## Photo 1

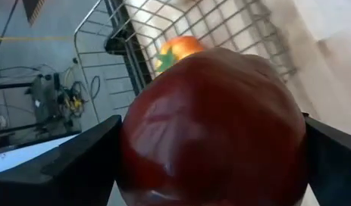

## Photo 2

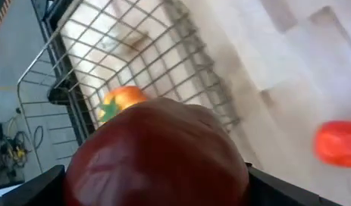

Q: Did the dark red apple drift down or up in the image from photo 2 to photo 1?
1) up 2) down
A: 1
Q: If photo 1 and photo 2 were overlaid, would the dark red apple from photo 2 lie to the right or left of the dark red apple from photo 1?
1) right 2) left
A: 2
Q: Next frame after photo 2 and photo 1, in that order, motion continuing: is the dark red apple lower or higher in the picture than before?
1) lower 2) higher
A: 2
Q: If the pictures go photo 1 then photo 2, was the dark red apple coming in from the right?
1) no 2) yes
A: 2
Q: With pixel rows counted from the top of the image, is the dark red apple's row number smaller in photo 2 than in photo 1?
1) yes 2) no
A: 2
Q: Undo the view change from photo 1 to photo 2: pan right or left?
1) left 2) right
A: 1
